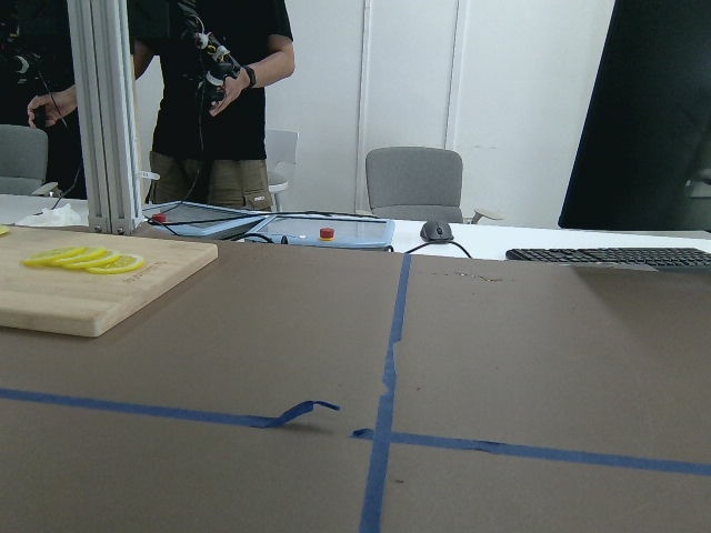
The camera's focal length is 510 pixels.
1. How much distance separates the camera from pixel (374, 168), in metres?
2.114m, roughly.
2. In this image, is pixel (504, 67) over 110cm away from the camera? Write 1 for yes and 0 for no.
1
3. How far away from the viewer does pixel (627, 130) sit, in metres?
Roughly 0.666m from the viewpoint.
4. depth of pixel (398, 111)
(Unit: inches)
The depth is 96.1in.
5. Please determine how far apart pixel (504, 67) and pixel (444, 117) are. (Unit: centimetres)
I get 34.0cm.
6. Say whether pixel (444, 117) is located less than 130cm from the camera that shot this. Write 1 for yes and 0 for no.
0
